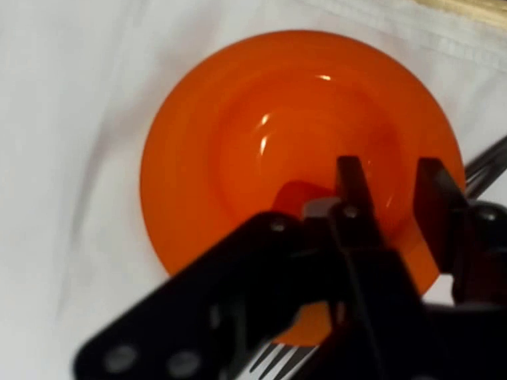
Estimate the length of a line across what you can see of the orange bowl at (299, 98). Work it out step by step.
True span ~ 12.8 cm
Edges: (145, 146), (462, 169)
Span in the image = sqrt((462 - 145)**2 + (169 - 146)**2) = 318 px
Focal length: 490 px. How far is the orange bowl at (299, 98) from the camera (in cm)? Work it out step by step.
Distance = focal length * true span / span in the image = 490 * 12.8 / 318 = 19.7 cm
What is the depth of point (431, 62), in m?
0.21
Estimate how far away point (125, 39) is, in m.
0.22
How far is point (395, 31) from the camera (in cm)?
21.2
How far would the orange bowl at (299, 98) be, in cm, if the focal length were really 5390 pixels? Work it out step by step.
Distance = focal length * true span / span in the image = 5390 * 12.8 / 318 = 217.0 cm
